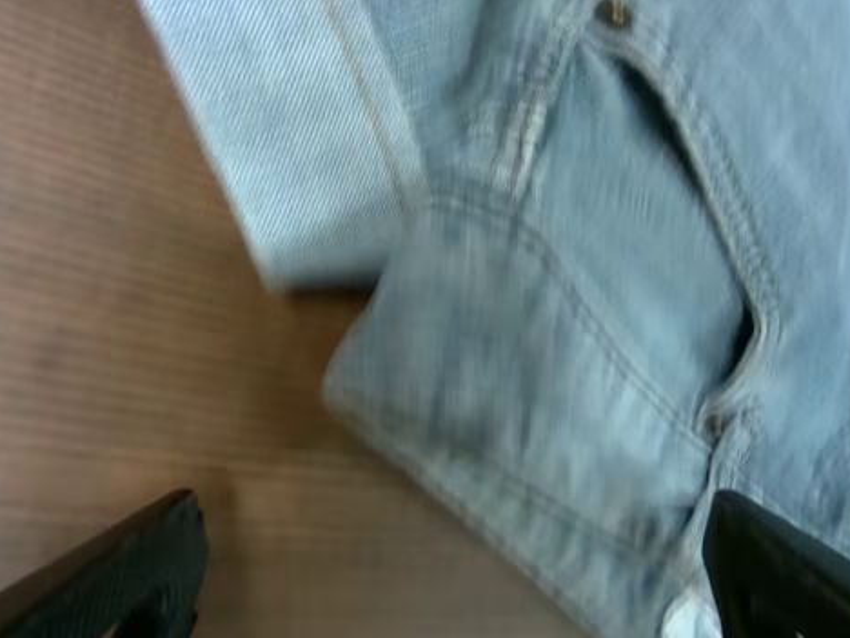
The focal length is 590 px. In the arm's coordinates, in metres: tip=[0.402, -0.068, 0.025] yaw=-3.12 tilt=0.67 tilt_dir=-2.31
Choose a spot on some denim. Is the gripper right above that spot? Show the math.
Denim: at (680, 202)
Spot straight below the gripper: (372, 467)
Gap right in the image ≈ 0.086 m
Gap up in the image ≈ 0.066 m
Image right, in the arm's axes = (cos(yaw), sin(yaw)) = (cos(-3.12), sin(-3.12)) = (-1.000, -0.022)
Image up, in the arm's axes = (-sin(yaw), cos(yaw)) = (0.022, -1.000)
Move = gap right × image right + gap up × image up = 0.086 × (-1.000, -0.022) + 0.066 × (0.022, -1.000) = (-0.085, -0.068) m
New position = tip + move = (0.402, -0.068) + (-0.085, -0.068) = (0.317, -0.136) m
Length of the move = √((-0.085)² + (-0.068)²) = 0.109 m
Lined up (within 0.02 m)? 0.109 ≥ 0.02, so no
